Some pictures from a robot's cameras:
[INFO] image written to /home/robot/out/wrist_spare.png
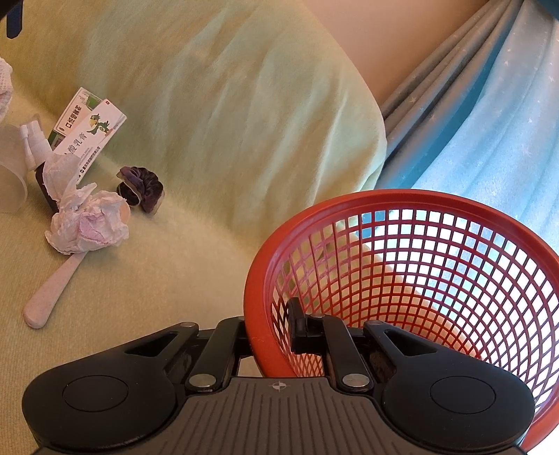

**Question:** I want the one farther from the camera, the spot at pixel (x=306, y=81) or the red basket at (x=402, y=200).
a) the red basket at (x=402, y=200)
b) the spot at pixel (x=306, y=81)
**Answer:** b

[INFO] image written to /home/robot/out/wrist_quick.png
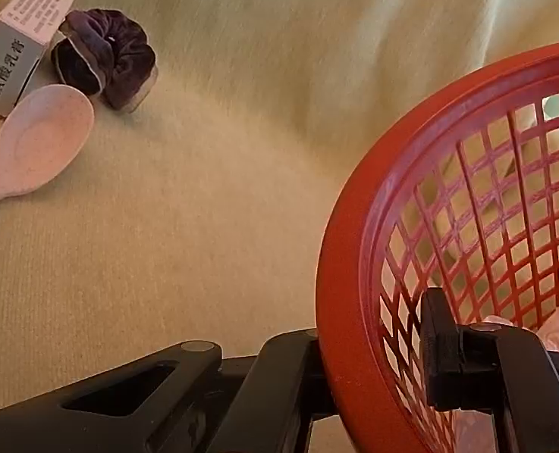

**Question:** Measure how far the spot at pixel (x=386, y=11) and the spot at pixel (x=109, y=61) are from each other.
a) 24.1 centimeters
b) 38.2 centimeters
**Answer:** a

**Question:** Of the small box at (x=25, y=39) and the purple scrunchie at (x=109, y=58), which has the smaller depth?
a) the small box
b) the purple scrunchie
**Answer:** a

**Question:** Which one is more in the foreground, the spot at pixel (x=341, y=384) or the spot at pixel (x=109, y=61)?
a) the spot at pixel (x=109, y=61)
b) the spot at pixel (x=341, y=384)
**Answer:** b

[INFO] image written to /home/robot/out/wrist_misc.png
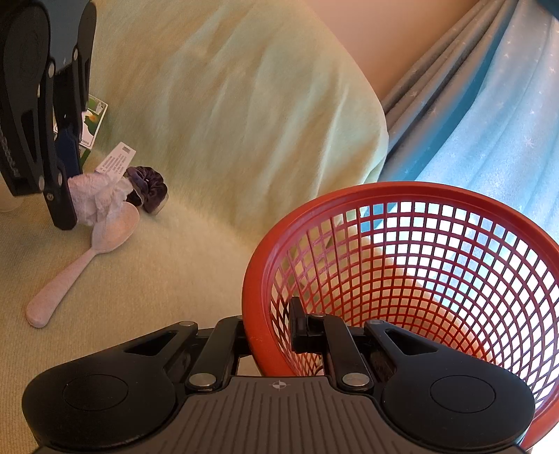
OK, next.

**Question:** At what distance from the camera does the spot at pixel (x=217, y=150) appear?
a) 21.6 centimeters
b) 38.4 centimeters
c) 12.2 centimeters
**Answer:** b

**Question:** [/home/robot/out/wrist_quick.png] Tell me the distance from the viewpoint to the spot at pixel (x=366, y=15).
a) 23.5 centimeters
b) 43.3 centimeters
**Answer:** b

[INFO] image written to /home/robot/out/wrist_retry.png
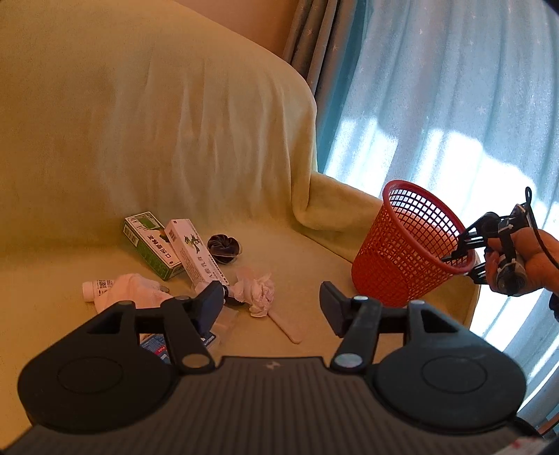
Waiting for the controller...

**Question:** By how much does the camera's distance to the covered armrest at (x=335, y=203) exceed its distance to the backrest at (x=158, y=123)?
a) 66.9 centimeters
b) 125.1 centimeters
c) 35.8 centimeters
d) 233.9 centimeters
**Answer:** c

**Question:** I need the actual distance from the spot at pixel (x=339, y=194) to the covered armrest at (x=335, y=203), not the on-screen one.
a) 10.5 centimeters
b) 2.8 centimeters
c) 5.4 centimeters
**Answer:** b

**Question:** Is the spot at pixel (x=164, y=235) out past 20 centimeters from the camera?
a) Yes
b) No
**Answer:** a

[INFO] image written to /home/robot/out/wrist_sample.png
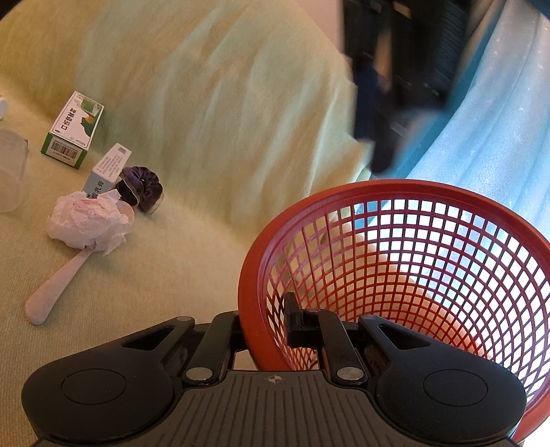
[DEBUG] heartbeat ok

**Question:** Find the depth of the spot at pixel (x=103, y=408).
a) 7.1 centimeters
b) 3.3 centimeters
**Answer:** b

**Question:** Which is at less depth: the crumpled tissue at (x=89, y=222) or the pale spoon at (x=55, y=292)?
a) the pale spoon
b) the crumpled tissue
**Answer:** a

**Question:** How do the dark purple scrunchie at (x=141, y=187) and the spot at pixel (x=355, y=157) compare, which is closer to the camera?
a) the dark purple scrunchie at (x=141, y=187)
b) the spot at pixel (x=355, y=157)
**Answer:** a

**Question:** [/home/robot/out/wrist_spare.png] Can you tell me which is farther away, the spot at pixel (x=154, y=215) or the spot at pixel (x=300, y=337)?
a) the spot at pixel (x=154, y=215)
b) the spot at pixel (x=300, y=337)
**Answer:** a

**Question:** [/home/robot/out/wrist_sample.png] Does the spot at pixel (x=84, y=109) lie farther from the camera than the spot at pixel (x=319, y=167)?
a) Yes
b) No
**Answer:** b

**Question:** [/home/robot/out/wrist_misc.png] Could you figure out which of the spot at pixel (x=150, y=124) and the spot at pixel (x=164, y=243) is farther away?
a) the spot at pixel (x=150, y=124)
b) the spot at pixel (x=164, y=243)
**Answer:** a

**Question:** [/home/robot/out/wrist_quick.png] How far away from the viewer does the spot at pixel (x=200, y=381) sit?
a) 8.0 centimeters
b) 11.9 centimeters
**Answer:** a

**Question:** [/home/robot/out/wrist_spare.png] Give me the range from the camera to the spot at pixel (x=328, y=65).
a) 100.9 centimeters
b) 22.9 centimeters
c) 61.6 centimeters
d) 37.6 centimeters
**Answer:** d

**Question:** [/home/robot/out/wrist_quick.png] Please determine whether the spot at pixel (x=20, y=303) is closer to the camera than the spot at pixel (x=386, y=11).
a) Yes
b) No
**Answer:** a

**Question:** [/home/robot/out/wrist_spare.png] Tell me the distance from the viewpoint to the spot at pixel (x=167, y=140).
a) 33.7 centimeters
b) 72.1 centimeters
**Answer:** a

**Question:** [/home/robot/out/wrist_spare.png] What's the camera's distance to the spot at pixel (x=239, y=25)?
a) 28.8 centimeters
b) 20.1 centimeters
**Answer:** a

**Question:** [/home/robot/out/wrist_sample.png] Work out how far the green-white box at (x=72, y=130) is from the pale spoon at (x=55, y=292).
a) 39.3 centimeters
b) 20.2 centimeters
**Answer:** b

